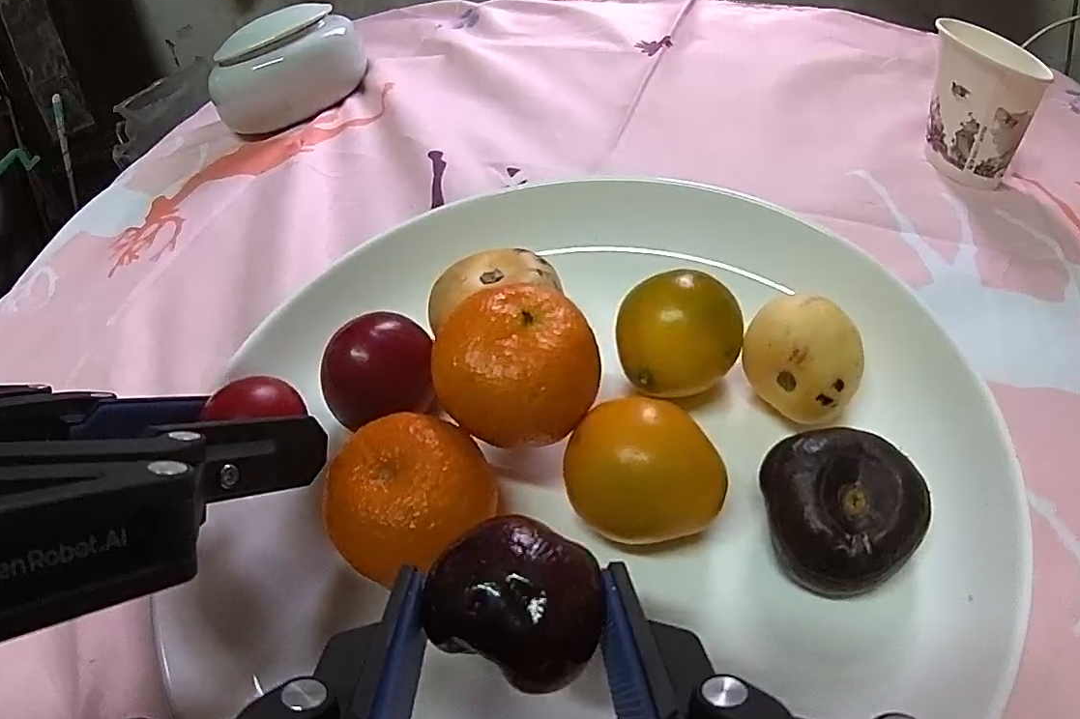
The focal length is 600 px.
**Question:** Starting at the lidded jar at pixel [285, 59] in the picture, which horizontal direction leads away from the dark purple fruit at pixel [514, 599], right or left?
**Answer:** left

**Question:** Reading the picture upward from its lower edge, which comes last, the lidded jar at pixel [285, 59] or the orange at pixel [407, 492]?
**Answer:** the lidded jar

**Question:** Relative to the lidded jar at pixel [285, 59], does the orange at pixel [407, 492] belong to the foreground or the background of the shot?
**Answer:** the foreground

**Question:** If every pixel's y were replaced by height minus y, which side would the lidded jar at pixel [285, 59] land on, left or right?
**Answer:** left

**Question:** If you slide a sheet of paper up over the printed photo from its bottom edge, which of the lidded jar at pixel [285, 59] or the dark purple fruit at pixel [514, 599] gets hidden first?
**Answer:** the dark purple fruit

